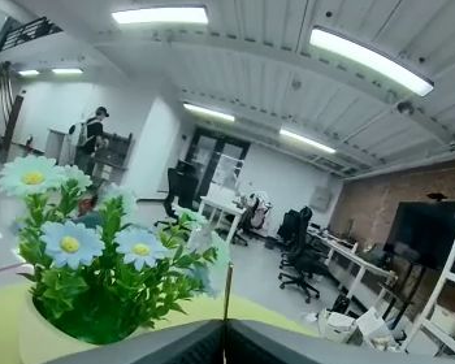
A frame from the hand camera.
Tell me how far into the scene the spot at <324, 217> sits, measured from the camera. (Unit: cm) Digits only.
497.3
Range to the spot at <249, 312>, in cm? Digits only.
35.5
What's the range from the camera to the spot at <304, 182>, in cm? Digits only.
515.4
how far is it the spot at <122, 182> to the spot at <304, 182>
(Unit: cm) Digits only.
448.8
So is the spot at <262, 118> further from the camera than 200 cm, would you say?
Yes
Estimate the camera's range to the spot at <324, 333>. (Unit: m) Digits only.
1.510
